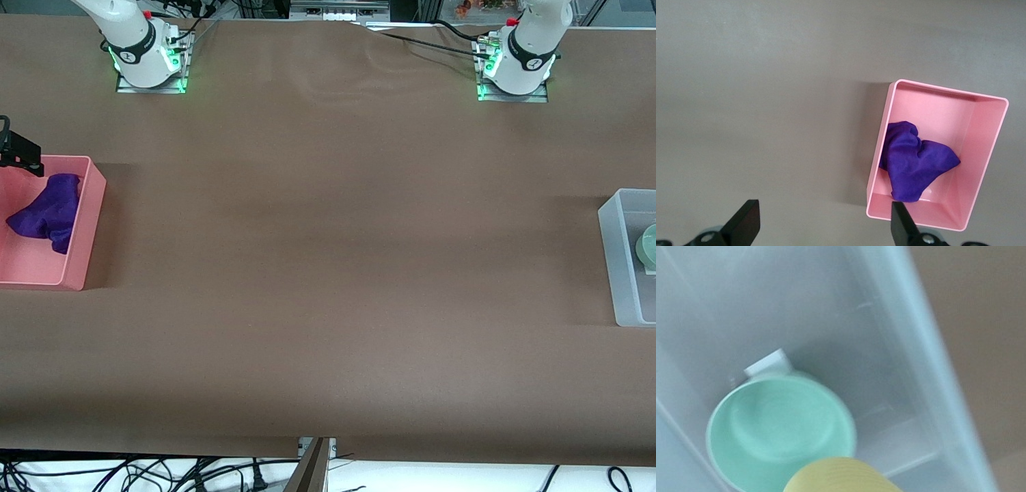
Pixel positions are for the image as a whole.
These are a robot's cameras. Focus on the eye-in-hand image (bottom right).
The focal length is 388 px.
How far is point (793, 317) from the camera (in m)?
0.312
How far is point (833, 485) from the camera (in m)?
0.169
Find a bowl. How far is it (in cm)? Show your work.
Position in the image: (780, 432)
Edges: (715, 468), (836, 395)
Apparent size = √((836 - 715)² + (468 - 395)²) = 141 px
Real size ≈ 11.9 cm
Depth = focal length · real size / apparent size = 388 · 11.9 / 141 = 32.7 cm
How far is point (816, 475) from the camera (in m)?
0.189
